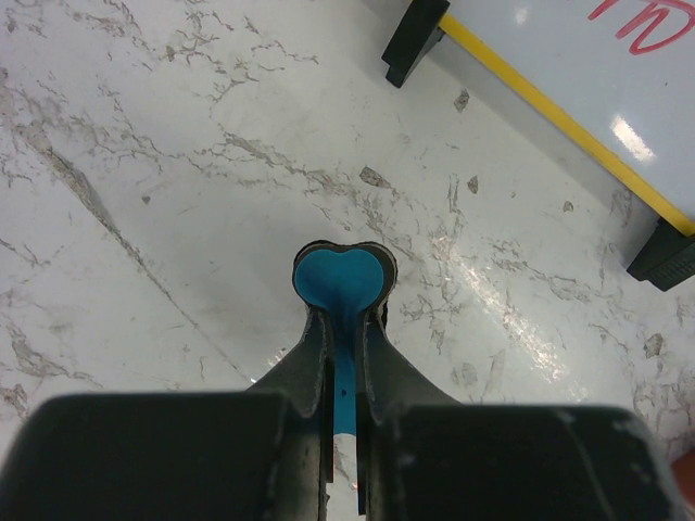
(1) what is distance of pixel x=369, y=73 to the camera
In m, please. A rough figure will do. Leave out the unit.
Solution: 0.20
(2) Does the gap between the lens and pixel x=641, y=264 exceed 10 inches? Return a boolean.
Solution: False
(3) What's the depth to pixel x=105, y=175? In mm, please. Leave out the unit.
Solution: 203
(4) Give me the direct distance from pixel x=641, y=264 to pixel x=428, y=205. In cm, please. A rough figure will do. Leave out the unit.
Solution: 10
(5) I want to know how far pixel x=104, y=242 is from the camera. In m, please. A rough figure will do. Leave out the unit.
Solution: 0.21
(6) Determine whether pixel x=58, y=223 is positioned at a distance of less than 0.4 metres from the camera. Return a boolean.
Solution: True
